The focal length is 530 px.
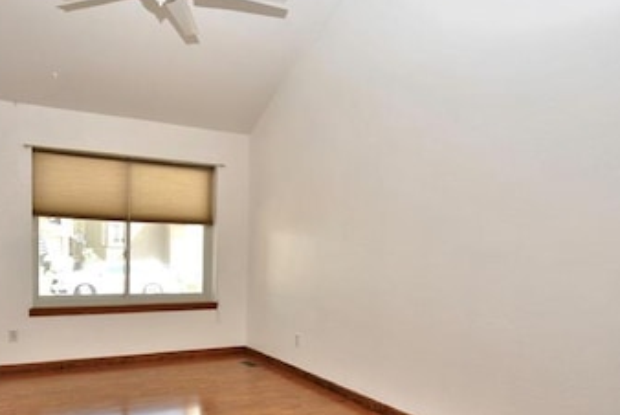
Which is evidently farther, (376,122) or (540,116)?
(376,122)

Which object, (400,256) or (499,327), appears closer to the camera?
(499,327)

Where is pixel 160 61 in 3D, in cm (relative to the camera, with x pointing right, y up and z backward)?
(-134, 127, -495)

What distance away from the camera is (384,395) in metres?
4.00

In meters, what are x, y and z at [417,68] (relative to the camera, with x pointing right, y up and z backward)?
(0.76, 0.95, -3.99)

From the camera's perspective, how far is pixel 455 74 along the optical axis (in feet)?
12.0

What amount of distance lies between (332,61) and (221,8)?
1.05m

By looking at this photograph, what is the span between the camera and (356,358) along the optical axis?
4.36m

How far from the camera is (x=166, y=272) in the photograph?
5.97 meters

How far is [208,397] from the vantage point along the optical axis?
431 centimetres

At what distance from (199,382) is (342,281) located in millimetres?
1653

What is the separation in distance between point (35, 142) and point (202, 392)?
292cm

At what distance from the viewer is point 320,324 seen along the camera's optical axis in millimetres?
4862

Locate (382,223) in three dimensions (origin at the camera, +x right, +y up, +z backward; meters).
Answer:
(0.56, -0.14, -4.19)

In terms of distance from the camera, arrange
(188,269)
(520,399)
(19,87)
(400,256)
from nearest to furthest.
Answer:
(520,399) < (400,256) < (19,87) < (188,269)

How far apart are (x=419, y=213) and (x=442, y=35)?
3.90ft

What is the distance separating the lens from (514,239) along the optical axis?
3.16m

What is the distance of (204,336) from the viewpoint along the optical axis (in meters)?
5.99

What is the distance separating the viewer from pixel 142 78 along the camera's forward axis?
5.10m

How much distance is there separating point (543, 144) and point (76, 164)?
14.4ft

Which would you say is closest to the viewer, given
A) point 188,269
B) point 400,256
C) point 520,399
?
point 520,399

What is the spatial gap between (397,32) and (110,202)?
332cm
